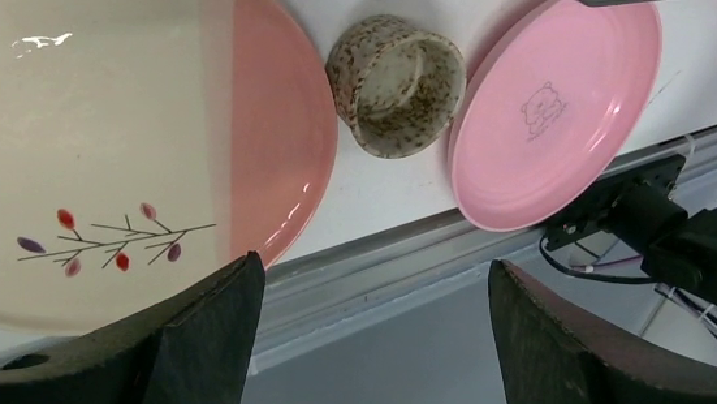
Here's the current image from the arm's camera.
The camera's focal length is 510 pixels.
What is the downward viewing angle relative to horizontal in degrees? 43 deg
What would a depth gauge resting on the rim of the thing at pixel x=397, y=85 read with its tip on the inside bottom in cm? 3.3 cm
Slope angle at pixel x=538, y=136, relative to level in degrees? 1 deg
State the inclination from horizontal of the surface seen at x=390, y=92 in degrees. 1 deg
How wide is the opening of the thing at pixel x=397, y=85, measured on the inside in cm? 6.6 cm
